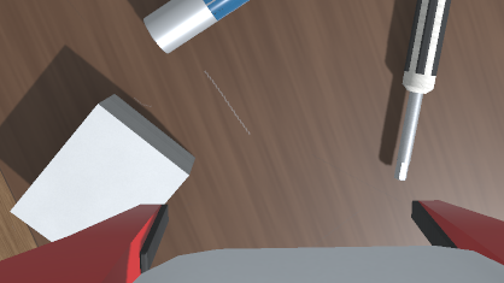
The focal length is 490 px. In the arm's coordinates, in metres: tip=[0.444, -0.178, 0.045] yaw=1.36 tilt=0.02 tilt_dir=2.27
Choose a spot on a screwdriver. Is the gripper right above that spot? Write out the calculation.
Screwdriver: at (423, 53)
Spot straight below the gripper: (270, 116)
Offset right in the picture ≈ 0.077 m
Offset up in the picture ≈ 0.035 m
Picture right, in the arm's axes = (cos(yaw), sin(yaw)) = (cos(1.36), sin(1.36)) = (0.209, 0.978)
Picture up, in the arm's axes = (-sin(yaw), cos(yaw)) = (-0.978, 0.209)
Move = offset right × picture right + offset up × picture up = 0.077 × (0.209, 0.978) + 0.035 × (-0.978, 0.209) = (-0.018, 0.083) m
New position = tip + move = (0.444, -0.178) + (-0.018, 0.083) = (0.426, -0.095) m
Length of the move = √((-0.018)² + 0.083²) = 0.085 m
Lined up (within 0.02 m)? 0.085 ≥ 0.02, so no
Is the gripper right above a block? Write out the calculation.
Block: at (104, 172)
Spot straight below the gripper: (270, 116)
Offset right in the picture ≈ -0.082 m
Offset up in the picture ≈ -0.021 m
Picture right, in the arm's axes = (cos(yaw), sin(yaw)) = (cos(1.36), sin(1.36)) = (0.209, 0.978)
Picture up, in the arm's axes = (-sin(yaw), cos(yaw)) = (-0.978, 0.209)
Move = offset right × picture right + offset up × picture up = -0.082 × (0.209, 0.978) + (-0.021) × (-0.978, 0.209) = (0.003, -0.085) m
New position = tip + move = (0.444, -0.178) + (0.003, -0.085) = (0.447, -0.263) m
Length of the move = √(0.003² + (-0.085)²) = 0.085 m
Lined up (within 0.02 m)? 0.085 ≥ 0.02, so no
